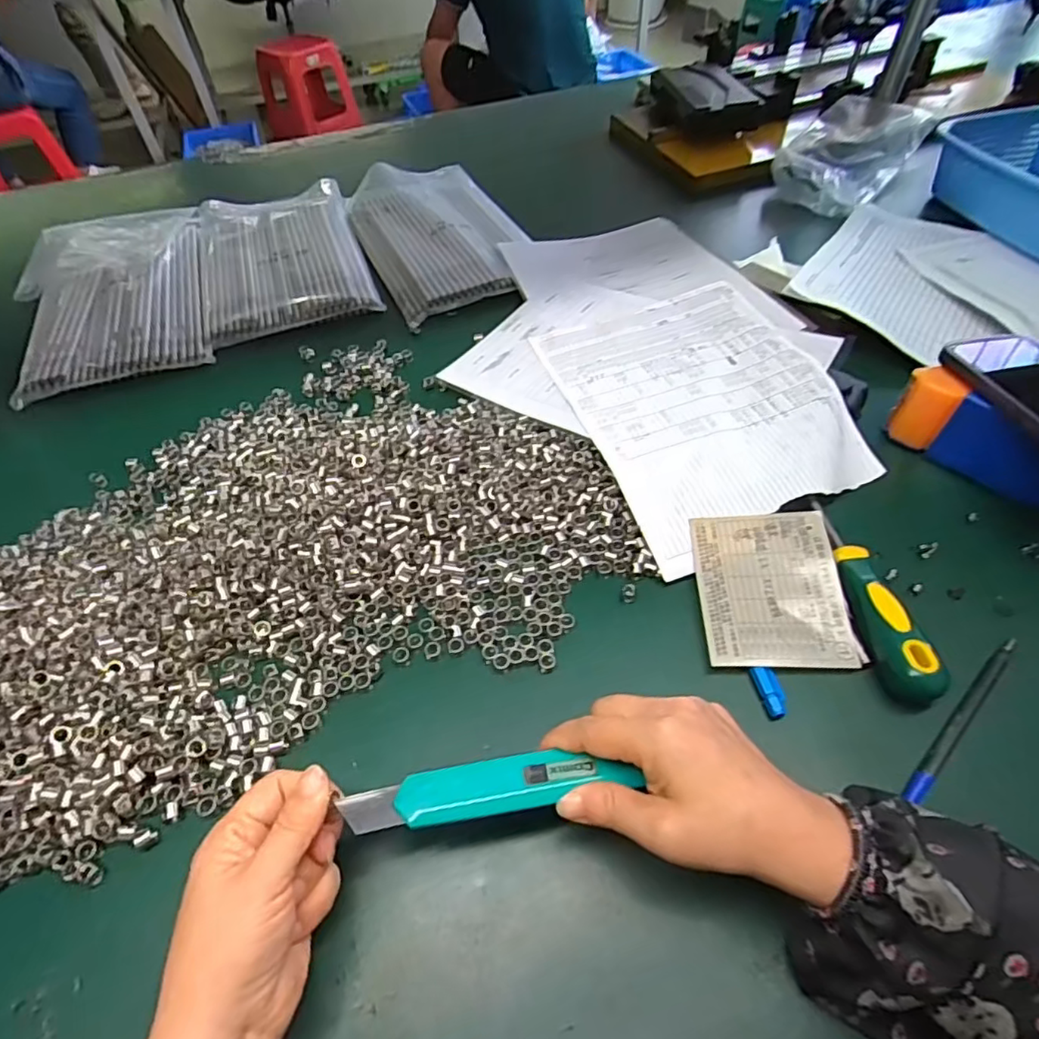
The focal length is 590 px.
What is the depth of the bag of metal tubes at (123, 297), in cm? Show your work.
Endpoints: (13, 298), (201, 298)
Physical span ≈ 21.1 cm
Span in pixels = 201 - 13 = 188 px
Depth = focal length · physical span / span in pixels = 590 · 21.1 / 188 = 66.2 cm
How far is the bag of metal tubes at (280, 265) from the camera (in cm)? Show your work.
Endpoints: (202, 309), (370, 269)
Physical span ≈ 20.8 cm
Span in pixels = √((370 - 202)² + (309 - 269)²) = 173 px
Depth = focal length · physical span / span in pixels = 590 · 20.8 / 173 = 70.9 cm
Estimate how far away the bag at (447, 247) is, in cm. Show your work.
Endpoints: (380, 162), (464, 306)
Physical span ≈ 20.5 cm
Span in pixels = √((464 - 380)² + (306 - 162)²) = 167 px
Depth = focal length · physical span / span in pixels = 590 · 20.5 / 167 = 72.4 cm
